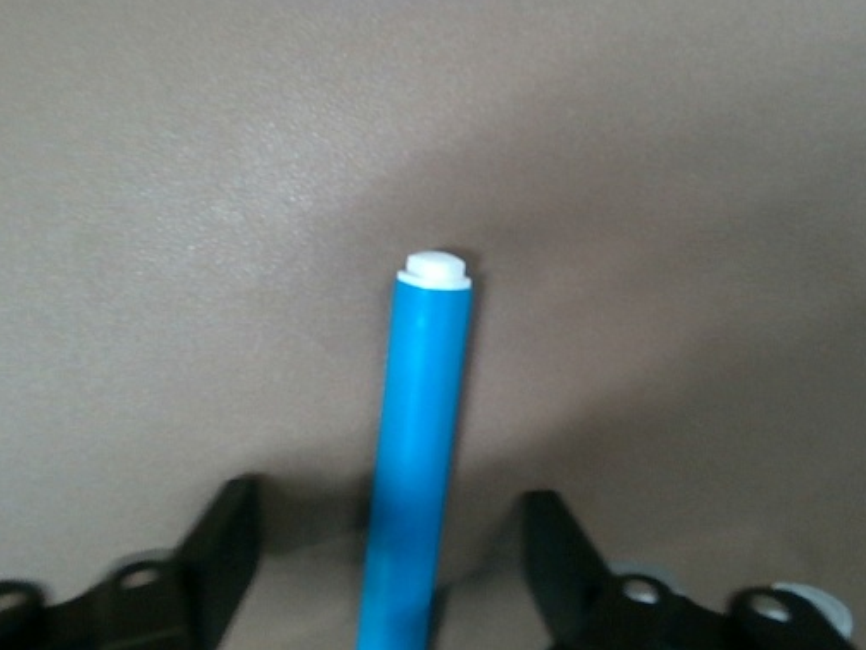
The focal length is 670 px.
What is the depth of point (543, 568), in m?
0.133
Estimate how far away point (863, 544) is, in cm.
14.4
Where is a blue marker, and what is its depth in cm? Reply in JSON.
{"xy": [432, 298], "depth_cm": 13.2}
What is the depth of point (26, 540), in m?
0.159
